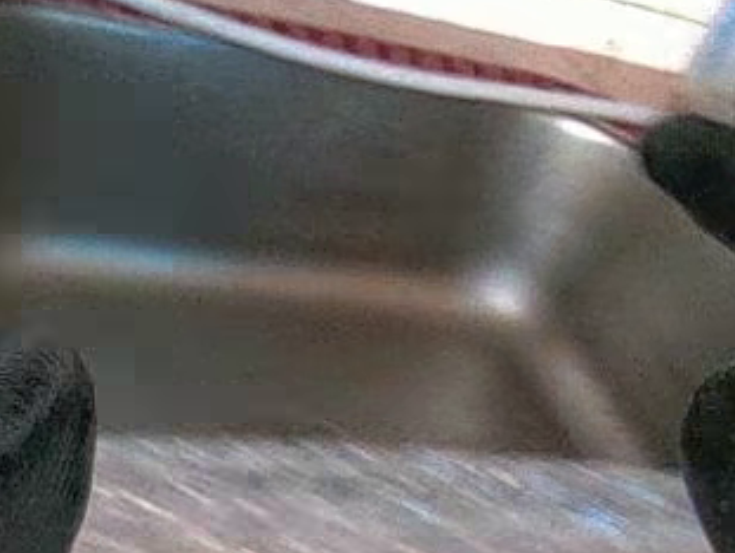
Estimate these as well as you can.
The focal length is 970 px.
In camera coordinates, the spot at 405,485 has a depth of 20.0 centimeters.
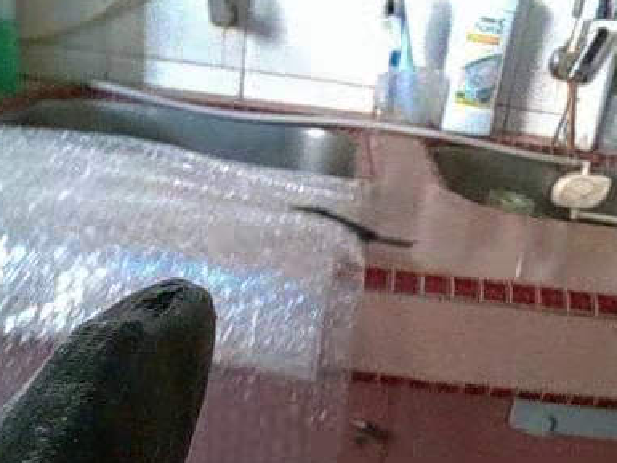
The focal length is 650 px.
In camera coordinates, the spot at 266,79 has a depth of 94.6 centimeters.
